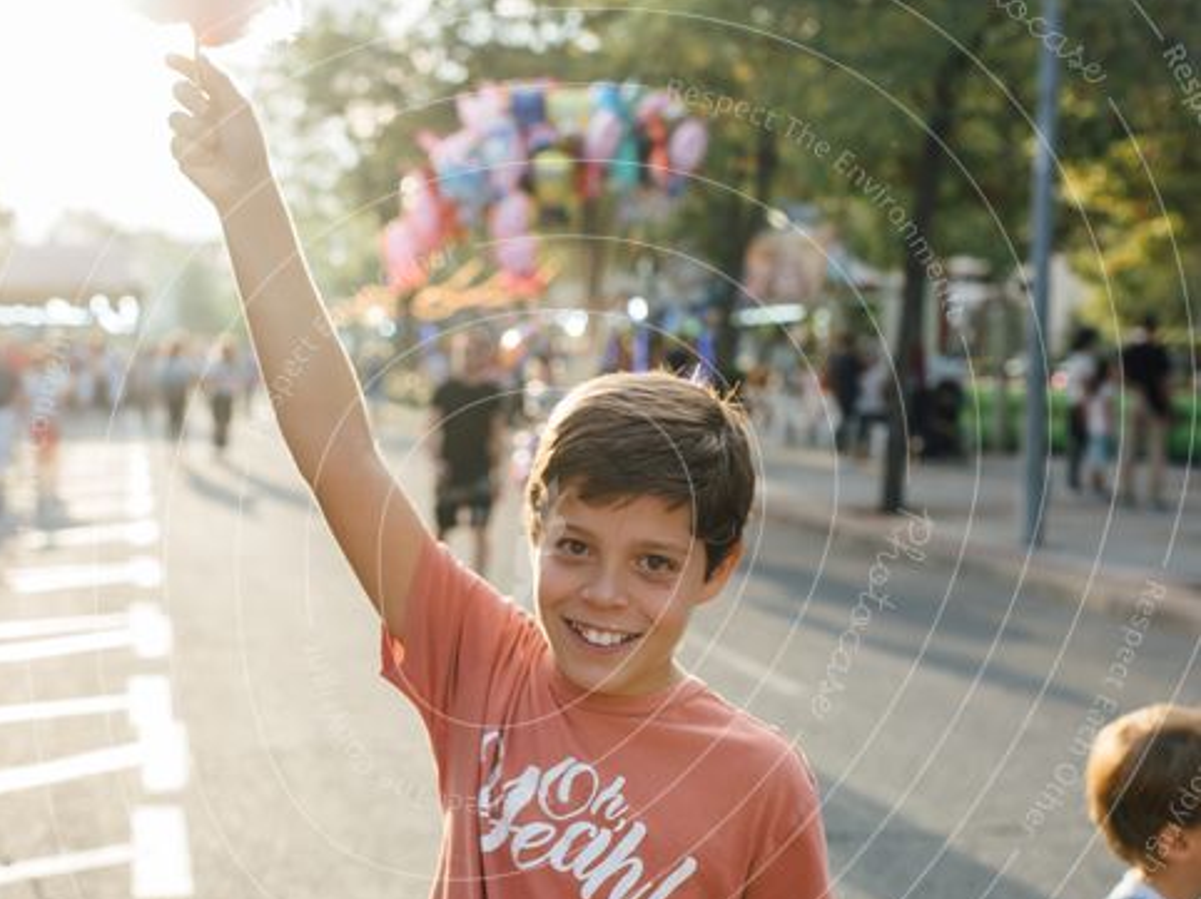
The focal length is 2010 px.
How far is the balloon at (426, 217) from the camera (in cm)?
617.2
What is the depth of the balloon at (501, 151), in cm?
733.6
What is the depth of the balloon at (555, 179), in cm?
857.0
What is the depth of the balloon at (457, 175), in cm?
706.6
